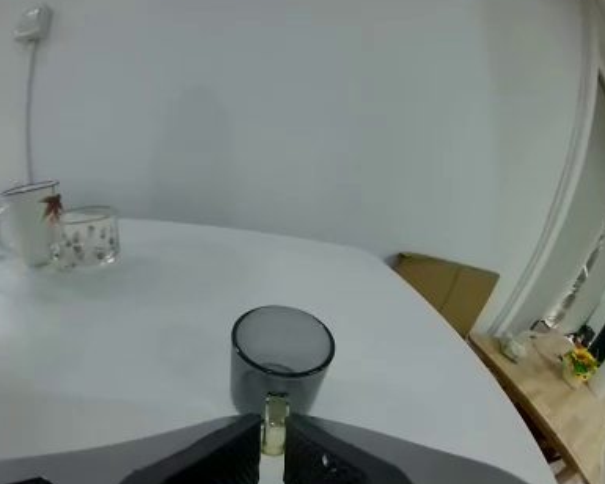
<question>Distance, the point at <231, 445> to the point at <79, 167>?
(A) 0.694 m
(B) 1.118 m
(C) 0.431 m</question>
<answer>A</answer>
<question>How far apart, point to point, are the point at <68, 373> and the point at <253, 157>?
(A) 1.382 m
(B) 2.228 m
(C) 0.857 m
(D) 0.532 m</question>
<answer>D</answer>
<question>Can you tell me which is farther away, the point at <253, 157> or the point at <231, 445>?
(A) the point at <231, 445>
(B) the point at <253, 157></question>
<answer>B</answer>
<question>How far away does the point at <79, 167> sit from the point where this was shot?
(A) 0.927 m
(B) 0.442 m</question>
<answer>B</answer>
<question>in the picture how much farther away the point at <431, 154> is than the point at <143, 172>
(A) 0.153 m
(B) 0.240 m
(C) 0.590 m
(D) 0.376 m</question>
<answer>A</answer>
